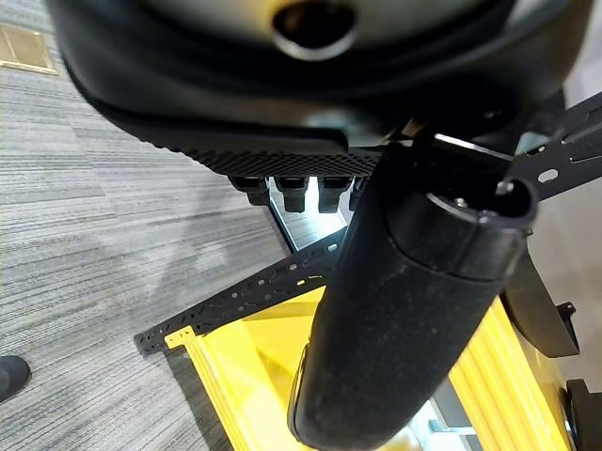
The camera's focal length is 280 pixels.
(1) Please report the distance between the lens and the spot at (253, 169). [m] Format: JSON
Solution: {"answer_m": 0.089}
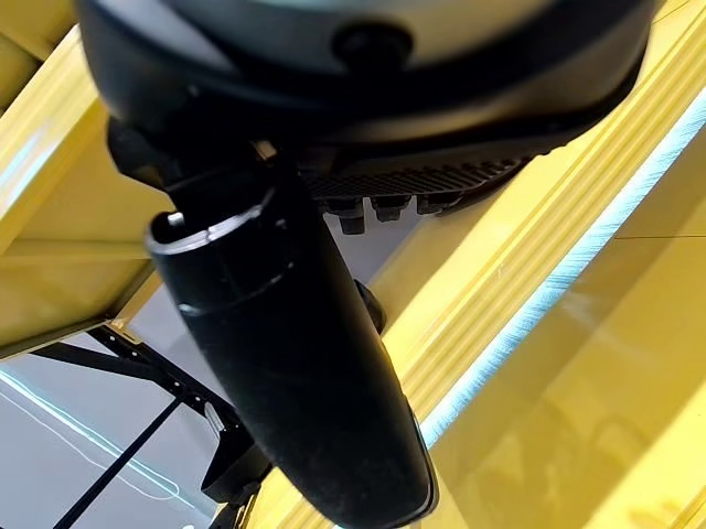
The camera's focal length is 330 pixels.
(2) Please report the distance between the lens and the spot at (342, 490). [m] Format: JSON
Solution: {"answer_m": 0.064}
